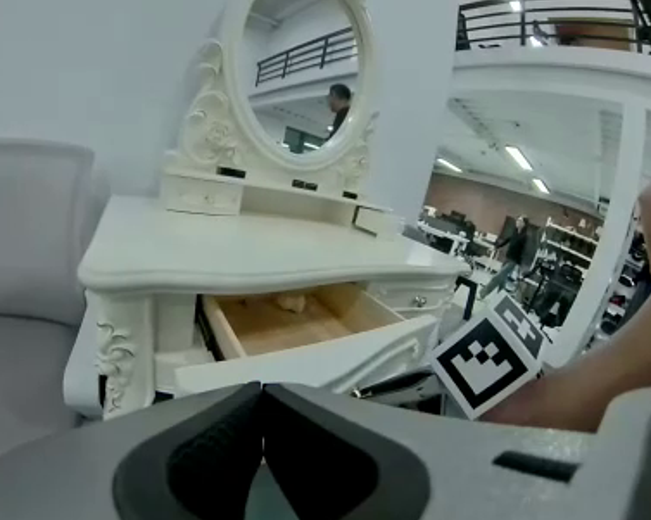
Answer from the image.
Give a pixel on the white carved dressing table, and its distance along the optical axis in inches.
(218, 249), 14.0 in
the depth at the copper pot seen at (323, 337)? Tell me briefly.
I don't see any copper pot in this image.
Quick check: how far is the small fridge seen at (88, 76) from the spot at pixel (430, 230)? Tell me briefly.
I don't see any small fridge in this image.
How far back from the lens is the spot at pixel (332, 35)? Tell me briefly.
That's 27.8 in.
